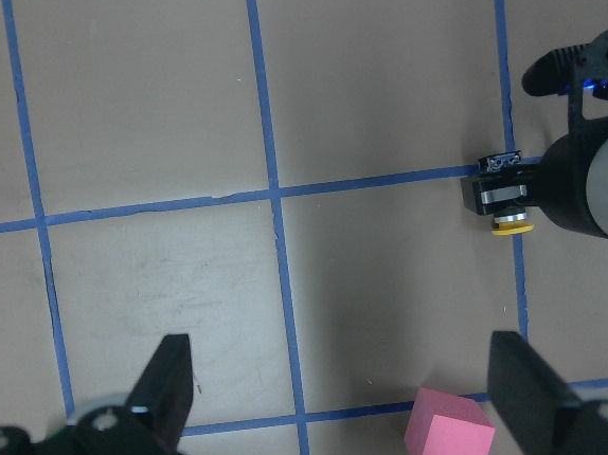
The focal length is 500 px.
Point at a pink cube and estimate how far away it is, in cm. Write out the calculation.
Position in the image: (449, 431)
Edges: (408, 426), (489, 448)
Span in pixels = sqrt((489 - 408)^2 + (448 - 426)^2) = 84 px
Actual span ≈ 7.7 cm
Depth = focal length * actual span / span in pixels = 500 * 7.7 / 84 = 45.8 cm
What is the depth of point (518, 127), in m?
0.491
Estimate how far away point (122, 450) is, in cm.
8.9
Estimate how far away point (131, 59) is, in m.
0.484
